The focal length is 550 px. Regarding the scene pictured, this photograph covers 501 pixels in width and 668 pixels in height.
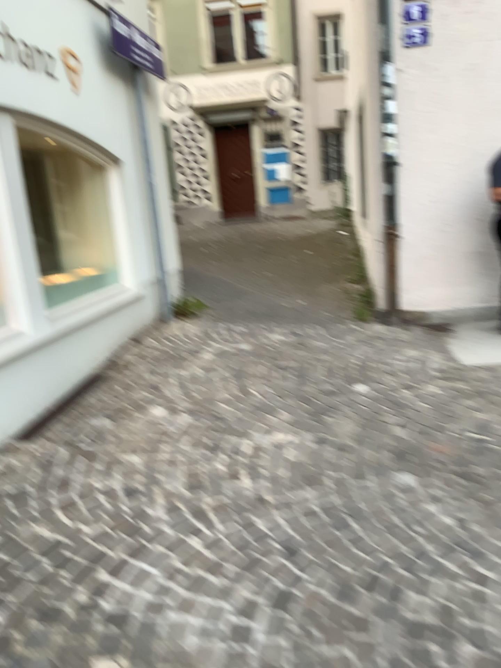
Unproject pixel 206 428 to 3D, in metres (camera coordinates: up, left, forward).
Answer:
(-0.56, 0.27, 3.24)

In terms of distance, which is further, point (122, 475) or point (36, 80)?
point (36, 80)

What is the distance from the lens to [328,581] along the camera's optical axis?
203 cm

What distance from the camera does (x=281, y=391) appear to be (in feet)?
12.2

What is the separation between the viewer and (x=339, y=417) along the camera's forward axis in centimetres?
331

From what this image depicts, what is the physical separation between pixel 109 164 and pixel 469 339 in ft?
11.2

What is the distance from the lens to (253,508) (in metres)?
2.47

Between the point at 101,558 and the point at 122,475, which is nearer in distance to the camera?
the point at 101,558

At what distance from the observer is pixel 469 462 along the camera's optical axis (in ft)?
9.15

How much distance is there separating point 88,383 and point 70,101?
2031 millimetres

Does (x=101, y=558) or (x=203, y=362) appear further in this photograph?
(x=203, y=362)

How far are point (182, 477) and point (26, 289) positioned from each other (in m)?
1.61

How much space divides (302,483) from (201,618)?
0.93 m

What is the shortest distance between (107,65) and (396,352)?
3407mm

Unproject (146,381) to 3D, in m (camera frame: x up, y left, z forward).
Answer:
(-0.35, 0.76, 3.99)

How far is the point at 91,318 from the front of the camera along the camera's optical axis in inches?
165

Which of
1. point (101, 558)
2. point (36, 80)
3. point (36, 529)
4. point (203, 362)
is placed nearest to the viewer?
point (101, 558)

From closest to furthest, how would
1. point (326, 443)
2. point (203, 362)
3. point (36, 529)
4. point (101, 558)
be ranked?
point (101, 558) → point (36, 529) → point (326, 443) → point (203, 362)

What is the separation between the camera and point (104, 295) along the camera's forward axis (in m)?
4.64

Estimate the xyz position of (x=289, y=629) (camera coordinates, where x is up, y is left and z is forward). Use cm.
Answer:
(-99, -13, 183)

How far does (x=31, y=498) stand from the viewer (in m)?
2.61

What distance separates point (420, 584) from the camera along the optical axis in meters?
2.01

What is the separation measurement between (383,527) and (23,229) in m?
2.66
